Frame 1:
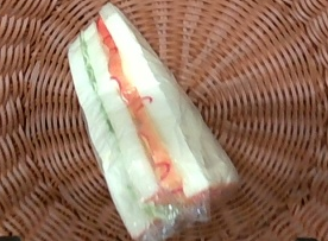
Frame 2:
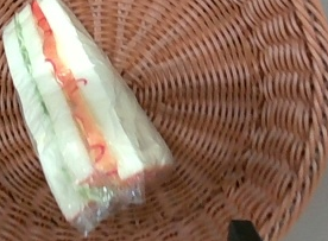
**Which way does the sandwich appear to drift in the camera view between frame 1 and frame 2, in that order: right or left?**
Left.

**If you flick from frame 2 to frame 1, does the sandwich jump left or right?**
Right.

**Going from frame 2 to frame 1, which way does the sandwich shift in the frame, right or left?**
Right.

